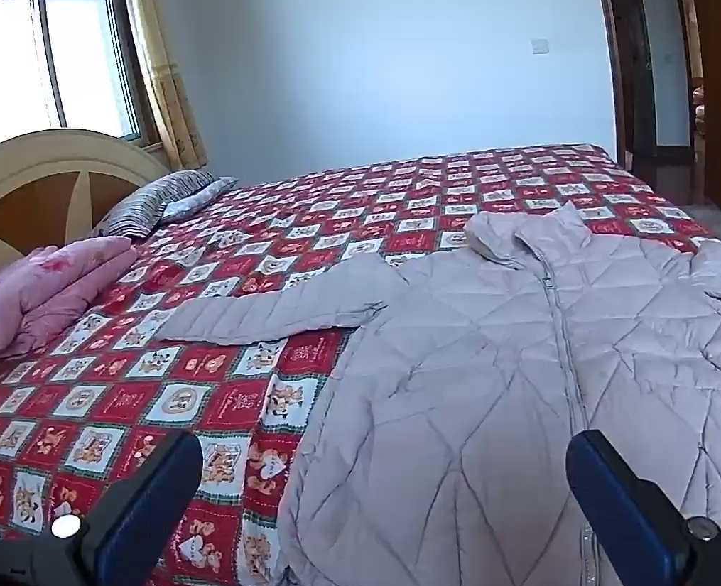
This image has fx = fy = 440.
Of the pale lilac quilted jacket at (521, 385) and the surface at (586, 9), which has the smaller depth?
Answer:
pale lilac quilted jacket at (521, 385)
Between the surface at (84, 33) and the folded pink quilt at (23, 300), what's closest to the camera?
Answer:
folded pink quilt at (23, 300)
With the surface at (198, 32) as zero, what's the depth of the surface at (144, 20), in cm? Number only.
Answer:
-48.6
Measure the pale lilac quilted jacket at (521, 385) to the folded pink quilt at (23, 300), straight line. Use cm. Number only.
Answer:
104.4
